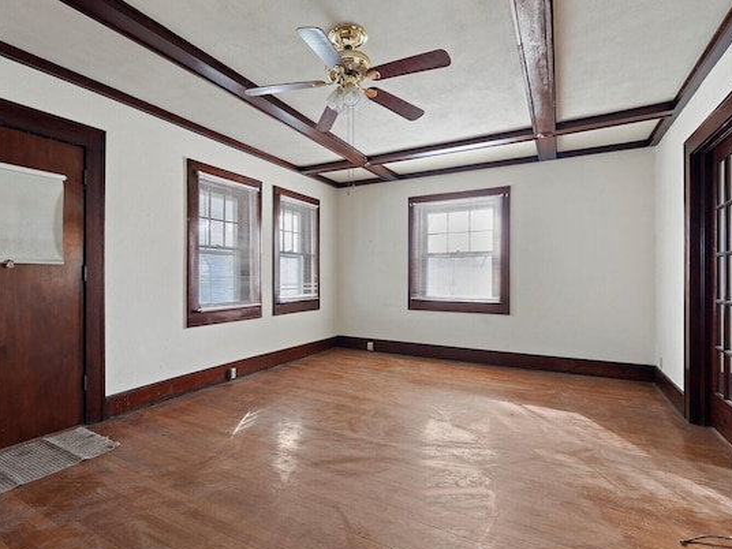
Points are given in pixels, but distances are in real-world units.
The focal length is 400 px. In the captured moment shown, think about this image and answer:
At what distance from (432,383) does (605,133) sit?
3.33 m

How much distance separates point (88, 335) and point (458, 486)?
2969 millimetres

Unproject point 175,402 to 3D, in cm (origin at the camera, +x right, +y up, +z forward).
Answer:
(-184, -123, 372)

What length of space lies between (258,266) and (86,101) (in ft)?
8.08

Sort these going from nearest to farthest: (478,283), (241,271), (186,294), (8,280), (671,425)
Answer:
1. (8,280)
2. (671,425)
3. (186,294)
4. (241,271)
5. (478,283)

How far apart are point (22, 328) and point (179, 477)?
63.2 inches

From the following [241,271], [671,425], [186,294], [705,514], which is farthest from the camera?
[241,271]

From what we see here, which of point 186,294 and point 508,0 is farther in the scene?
point 186,294

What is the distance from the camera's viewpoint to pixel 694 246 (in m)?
3.39

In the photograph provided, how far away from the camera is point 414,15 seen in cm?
239

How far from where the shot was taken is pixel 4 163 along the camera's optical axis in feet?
8.55

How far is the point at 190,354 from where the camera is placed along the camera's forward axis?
4015 mm

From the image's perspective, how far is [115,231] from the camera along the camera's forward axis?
10.8ft

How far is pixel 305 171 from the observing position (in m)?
5.68

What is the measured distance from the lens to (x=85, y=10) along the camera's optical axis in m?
2.17

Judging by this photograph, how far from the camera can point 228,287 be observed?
4.58 meters

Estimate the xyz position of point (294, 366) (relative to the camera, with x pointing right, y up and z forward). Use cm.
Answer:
(-97, -123, 524)

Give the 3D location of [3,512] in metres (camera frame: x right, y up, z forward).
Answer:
(-1.89, -1.24, 1.97)

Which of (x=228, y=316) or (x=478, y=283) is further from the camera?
(x=478, y=283)

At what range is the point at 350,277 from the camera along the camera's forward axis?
6.54 m

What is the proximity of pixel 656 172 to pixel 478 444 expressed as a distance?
383 cm

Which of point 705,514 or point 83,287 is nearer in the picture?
point 705,514

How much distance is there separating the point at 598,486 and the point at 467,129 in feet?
11.1
